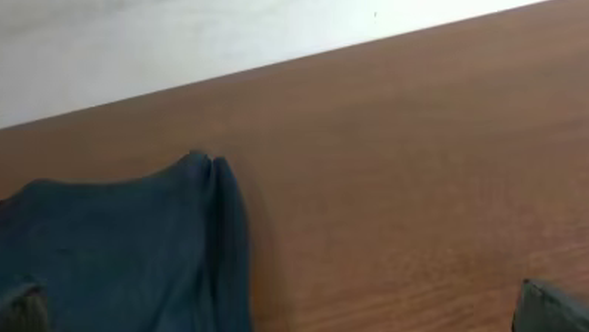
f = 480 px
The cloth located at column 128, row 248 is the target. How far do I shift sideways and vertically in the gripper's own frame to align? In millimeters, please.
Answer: left by 109 millimetres / down by 143 millimetres
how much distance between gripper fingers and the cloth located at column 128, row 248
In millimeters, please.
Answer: 265 millimetres
